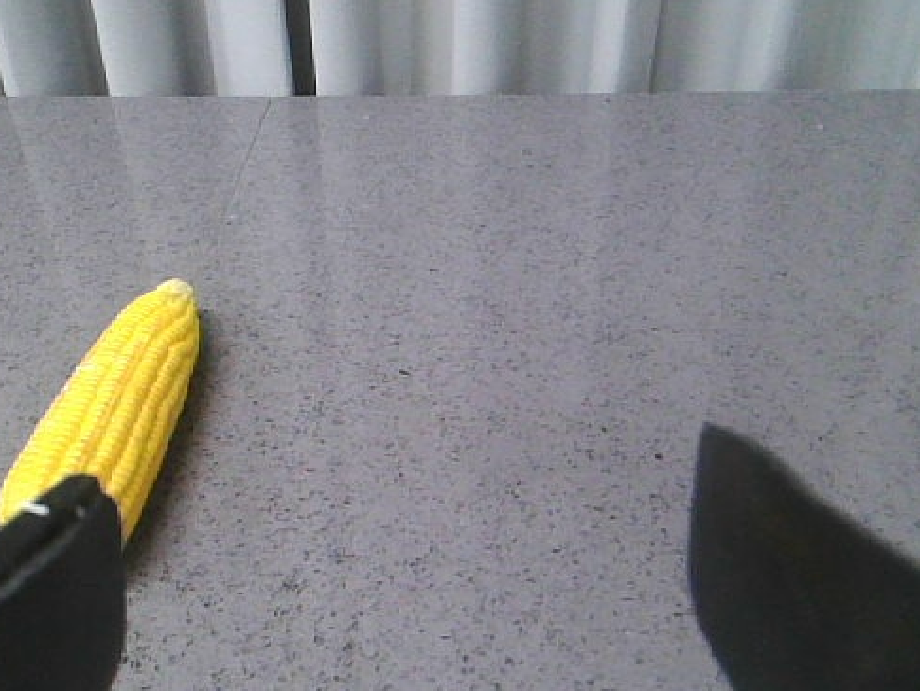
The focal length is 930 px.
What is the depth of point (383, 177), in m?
0.641
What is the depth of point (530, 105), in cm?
73.8
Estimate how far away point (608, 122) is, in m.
0.707
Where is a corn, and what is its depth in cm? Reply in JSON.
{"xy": [106, 428], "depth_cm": 36.4}
